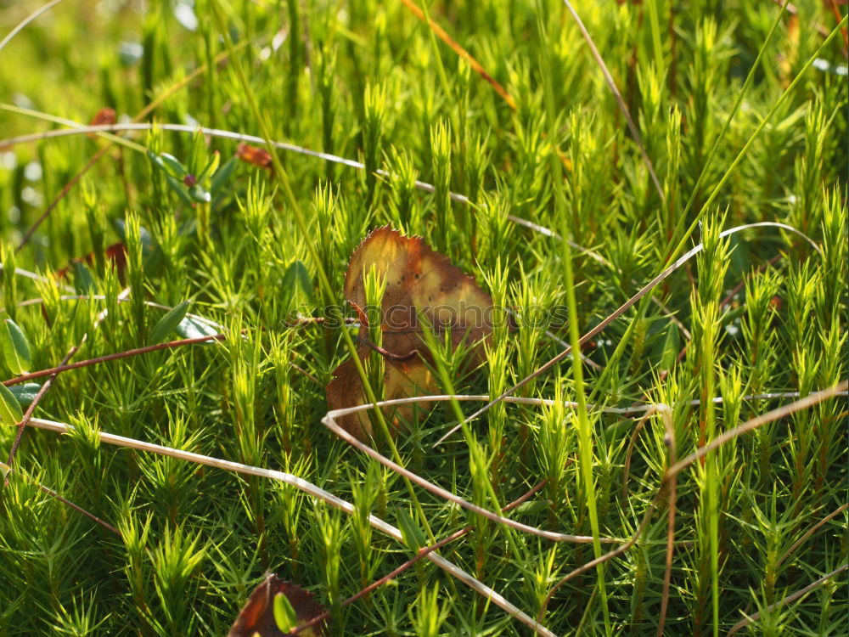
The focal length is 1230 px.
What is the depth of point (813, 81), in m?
0.28
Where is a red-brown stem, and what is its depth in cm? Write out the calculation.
Location: (32, 408)
Opposite edges: (5, 482), (75, 345)
Apparent size = sqrt((75 - 5)^2 + (482 - 345)^2) = 154 px
Actual size: about 2.8 cm
Distance from the camera = focal length * actual size / apparent size = 1230 * 2.8 / 154 = 22.4 cm
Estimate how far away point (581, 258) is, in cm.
24.4
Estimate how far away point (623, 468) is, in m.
0.22
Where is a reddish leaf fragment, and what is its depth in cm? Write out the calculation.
Location: (407, 321)
Opposite edges: (364, 438), (432, 250)
Apparent size = sqrt((432 - 364)^2 + (438 - 250)^2) = 200 px
Actual size: about 3.7 cm
Distance from the camera = focal length * actual size / apparent size = 1230 * 3.7 / 200 = 22.8 cm
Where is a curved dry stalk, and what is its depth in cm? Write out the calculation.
Location: (621, 312)
Opposite edges: (434, 445), (770, 221)
Apparent size = sqrt((770 - 434)^2 + (445 - 221)^2) = 404 px
Actual size: about 7.1 cm
Distance from the camera = focal length * actual size / apparent size = 1230 * 7.1 / 404 = 21.6 cm
